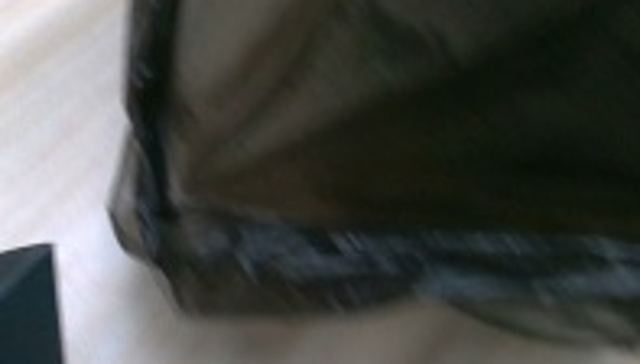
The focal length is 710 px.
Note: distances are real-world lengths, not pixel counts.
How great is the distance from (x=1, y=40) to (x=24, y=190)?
0.228 ft

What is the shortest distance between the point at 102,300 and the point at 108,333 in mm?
10

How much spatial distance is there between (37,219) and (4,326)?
136 millimetres

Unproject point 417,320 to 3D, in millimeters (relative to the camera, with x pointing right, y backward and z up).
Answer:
(28, -205, -41)

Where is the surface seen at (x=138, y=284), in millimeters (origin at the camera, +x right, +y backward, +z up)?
(-52, -198, -29)

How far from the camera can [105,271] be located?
0.200 metres

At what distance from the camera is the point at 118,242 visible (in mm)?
205

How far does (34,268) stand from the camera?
0.284 ft

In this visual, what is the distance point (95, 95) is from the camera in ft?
0.791

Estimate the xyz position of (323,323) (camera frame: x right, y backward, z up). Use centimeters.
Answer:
(0.1, -19.9, -4.0)

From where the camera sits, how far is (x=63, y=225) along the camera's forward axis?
20.7 centimetres

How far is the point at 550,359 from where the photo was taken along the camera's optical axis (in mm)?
203

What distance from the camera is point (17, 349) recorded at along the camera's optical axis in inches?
3.22

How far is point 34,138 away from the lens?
226 millimetres

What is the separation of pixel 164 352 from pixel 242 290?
3.7 centimetres

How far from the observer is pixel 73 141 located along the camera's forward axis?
0.228m

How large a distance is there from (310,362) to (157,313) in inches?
1.75
